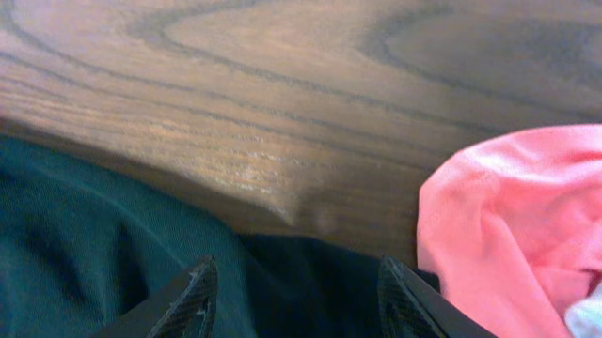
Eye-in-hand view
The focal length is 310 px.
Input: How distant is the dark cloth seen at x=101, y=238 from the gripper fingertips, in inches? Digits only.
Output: 4.2
